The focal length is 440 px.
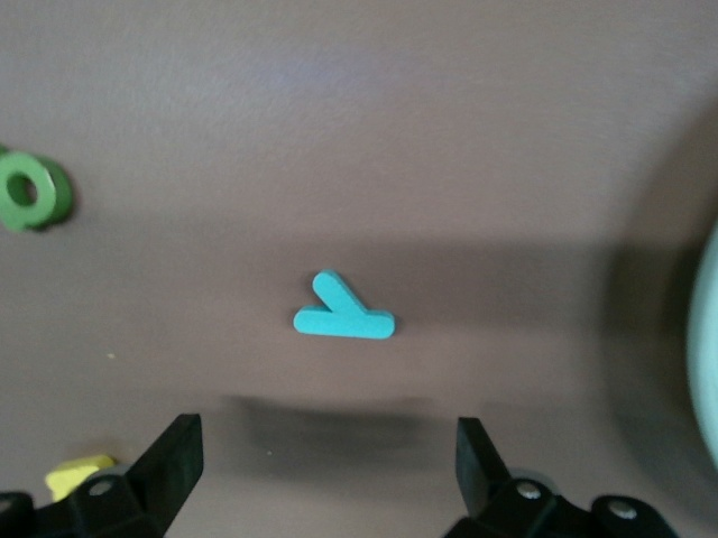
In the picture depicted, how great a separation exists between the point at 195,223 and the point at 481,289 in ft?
0.34

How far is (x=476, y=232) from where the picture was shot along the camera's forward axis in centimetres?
14.9

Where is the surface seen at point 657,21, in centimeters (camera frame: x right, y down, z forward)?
(9.2, -7.7, 13.4)

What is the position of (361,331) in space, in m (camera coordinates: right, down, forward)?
(0.000, 0.021, 0.152)

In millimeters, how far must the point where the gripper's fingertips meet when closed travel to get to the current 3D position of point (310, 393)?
16

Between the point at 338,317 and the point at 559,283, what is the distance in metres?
0.08

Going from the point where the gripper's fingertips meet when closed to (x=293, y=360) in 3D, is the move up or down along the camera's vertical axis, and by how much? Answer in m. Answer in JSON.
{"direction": "up", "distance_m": 0.026}

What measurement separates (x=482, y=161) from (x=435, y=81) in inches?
1.20

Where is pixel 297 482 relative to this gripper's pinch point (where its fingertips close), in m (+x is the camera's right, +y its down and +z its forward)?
(-0.015, 0.025, 0.009)

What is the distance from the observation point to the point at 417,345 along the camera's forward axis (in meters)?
0.16

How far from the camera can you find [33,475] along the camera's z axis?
179 mm

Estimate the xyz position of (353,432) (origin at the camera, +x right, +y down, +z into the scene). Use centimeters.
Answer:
(-0.3, 6.2, 16.7)

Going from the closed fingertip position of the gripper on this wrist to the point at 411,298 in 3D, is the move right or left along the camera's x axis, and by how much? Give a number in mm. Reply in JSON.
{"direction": "right", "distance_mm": 28}

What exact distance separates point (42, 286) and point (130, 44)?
9.4 cm

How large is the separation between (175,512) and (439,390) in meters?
0.10

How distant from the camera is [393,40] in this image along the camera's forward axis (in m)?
0.14

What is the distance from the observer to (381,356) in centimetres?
16.0

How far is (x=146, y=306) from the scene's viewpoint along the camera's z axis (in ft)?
0.53

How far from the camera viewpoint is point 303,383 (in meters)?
0.16

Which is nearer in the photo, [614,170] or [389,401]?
[614,170]

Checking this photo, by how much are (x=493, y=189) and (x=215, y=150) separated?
95 mm

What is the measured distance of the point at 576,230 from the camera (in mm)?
147

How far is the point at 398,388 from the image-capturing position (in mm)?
162

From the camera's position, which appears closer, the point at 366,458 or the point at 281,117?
the point at 281,117
